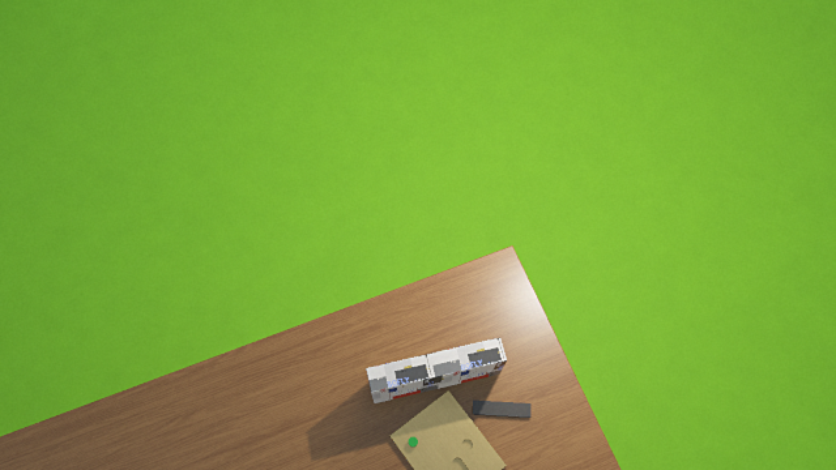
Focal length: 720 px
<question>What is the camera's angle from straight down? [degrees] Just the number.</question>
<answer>23</answer>
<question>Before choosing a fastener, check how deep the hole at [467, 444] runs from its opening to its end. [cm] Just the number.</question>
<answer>0.5</answer>
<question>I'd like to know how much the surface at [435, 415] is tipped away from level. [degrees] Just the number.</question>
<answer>0</answer>
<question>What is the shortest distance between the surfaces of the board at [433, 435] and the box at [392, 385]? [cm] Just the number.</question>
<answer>0.8</answer>
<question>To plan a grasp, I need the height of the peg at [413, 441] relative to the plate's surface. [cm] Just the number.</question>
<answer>1.0</answer>
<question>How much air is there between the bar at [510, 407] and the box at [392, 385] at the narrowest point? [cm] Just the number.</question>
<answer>3.1</answer>
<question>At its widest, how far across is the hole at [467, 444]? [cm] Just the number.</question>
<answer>1.7</answer>
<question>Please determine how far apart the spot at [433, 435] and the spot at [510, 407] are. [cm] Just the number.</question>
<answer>12.9</answer>
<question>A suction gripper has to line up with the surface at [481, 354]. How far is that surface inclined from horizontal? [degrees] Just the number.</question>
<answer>0</answer>
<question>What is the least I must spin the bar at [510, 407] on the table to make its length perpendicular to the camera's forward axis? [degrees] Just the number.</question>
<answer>3</answer>
